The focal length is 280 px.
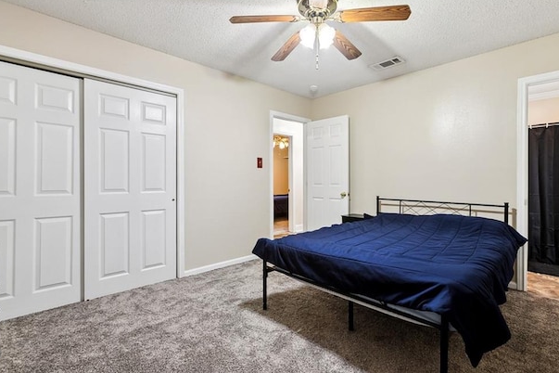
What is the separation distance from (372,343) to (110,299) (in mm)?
2363

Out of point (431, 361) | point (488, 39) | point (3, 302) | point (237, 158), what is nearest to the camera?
point (431, 361)

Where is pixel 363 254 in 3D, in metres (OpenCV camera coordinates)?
(0.58, 0.46, 1.89)

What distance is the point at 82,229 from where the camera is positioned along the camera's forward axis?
2.66 meters

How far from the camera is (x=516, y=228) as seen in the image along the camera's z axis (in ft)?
9.32

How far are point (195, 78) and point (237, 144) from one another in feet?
3.15

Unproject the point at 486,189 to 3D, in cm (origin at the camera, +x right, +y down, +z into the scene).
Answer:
(229, 3, 303)

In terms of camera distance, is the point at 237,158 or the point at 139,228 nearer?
the point at 139,228

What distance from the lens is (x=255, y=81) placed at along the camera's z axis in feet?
13.0

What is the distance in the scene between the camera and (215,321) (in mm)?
2237

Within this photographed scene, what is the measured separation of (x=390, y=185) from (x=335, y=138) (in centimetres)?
110

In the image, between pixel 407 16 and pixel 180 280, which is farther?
pixel 180 280

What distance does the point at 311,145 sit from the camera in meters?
4.64

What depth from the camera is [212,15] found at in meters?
2.39

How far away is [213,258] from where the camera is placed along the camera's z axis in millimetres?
3572

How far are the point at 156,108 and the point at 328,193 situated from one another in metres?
2.68

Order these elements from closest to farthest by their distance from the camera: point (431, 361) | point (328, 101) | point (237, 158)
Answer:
point (431, 361)
point (237, 158)
point (328, 101)

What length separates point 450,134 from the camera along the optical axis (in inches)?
129

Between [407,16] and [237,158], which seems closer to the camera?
[407,16]

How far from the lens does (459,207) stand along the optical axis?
322cm

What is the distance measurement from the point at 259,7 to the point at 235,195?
2246 mm

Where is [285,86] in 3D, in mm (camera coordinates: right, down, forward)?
(100, -1500, 4172)

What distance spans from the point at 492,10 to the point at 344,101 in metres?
2.20
